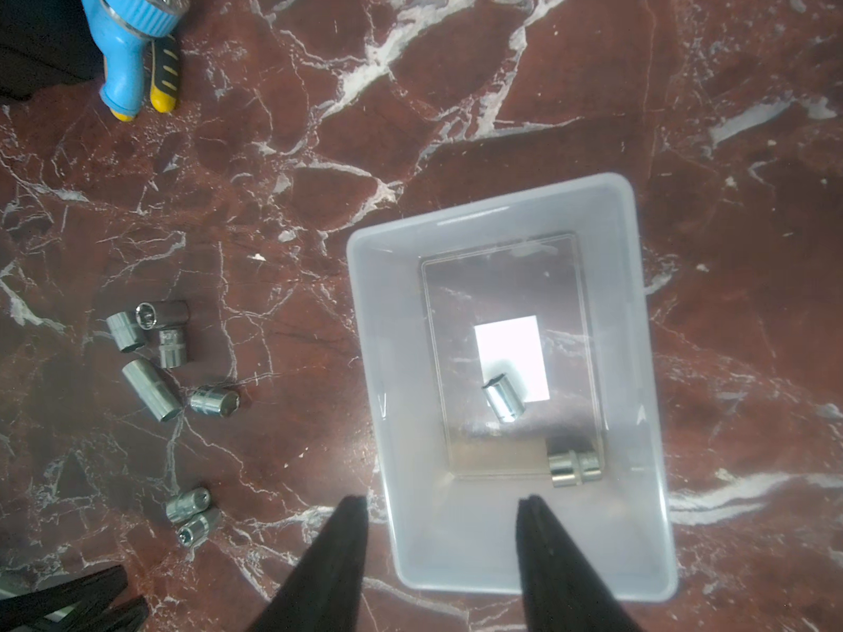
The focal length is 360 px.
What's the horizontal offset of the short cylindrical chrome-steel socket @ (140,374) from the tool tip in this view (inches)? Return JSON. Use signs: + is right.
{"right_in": -8.7}
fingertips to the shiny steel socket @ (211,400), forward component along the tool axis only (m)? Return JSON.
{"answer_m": 0.128}
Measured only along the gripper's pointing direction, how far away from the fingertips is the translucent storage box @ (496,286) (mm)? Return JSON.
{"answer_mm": 127}
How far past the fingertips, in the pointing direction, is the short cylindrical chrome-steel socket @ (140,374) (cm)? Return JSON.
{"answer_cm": 15.1}
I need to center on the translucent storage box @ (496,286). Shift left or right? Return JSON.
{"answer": "right"}
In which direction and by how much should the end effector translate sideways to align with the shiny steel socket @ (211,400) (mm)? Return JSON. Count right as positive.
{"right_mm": -157}
